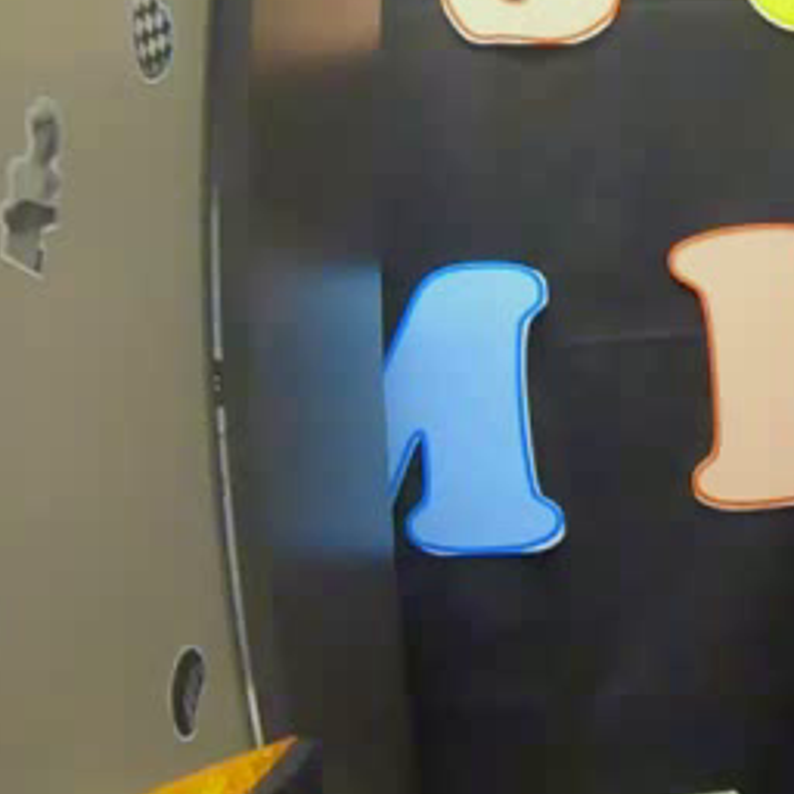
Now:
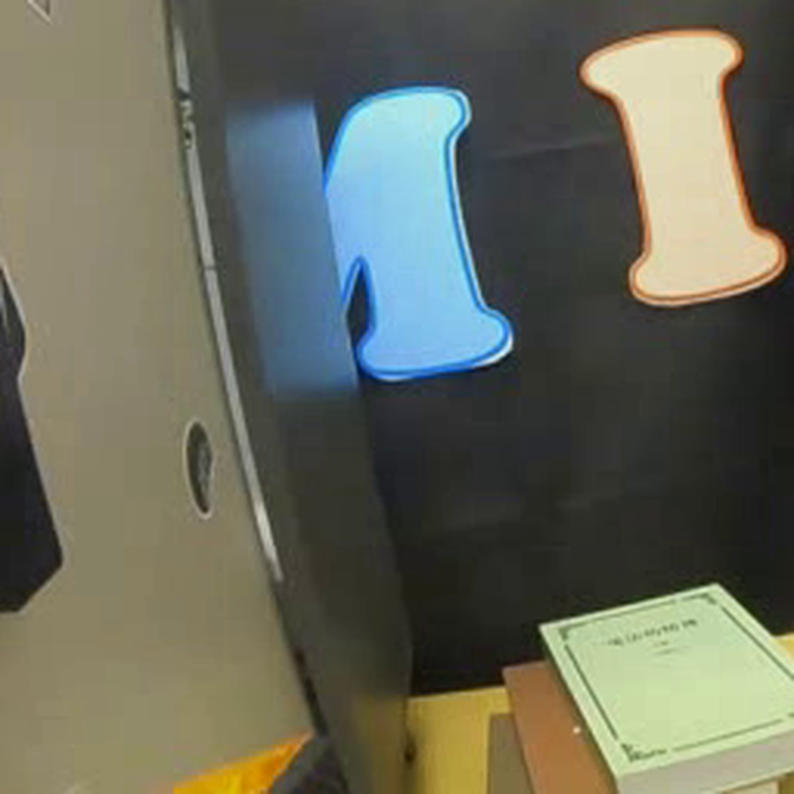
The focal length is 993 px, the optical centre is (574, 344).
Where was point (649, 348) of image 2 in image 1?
[704, 550]
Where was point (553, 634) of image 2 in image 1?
out of view
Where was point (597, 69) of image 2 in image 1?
[682, 259]
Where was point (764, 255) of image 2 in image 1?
out of view
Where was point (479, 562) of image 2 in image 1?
[498, 742]
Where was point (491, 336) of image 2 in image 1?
[543, 524]
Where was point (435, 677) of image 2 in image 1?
out of view
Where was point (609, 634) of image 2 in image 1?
out of view
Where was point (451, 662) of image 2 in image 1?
out of view
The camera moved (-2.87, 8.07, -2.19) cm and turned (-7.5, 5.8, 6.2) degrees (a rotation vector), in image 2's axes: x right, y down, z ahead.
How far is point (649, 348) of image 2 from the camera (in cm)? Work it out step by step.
Same point in image 1: (704, 550)
Lens distortion: too large to triangulate
Depth by eye ≈ 96.0 cm
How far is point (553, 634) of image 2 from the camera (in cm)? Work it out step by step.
Same point in image 1: out of view, so can't triangulate
Depth by eye ≈ 81.1 cm
